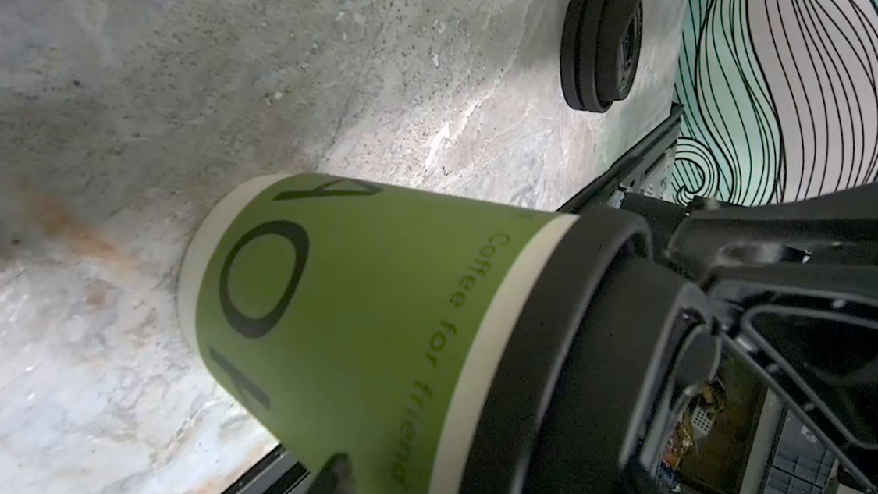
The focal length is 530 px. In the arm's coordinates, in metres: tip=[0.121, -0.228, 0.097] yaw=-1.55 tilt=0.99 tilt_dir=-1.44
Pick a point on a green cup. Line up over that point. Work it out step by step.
Green cup: pixel (350, 296)
Where the gripper would land: (467, 483)
Gap right in the picture ≈ 0.009 m (as if seen from straight overhead; perspective puts the point's pixel left of the landing spot)
Gap up in the picture ≈ 0.019 m
Picture right, in the arm's axes = (cos(yaw), sin(yaw)) = (cos(-1.55), sin(-1.55)) = (0.021, -1.000)
Picture up, in the arm's axes = (-sin(yaw), cos(yaw)) = (1.000, 0.021)
Move = gap right · picture right + gap up · picture up = 0.009 · (0.021, -1.000) + 0.019 · (1.000, 0.021) = (0.019, -0.009) m
Target = tip + move = (0.121, -0.228) + (0.019, -0.009) = (0.140, -0.237) m
Distance to move = √(0.019² + (-0.009)²) = 0.021 m
Lined up before moving (within 0.02 m)? 0.021 ≥ 0.02, so no
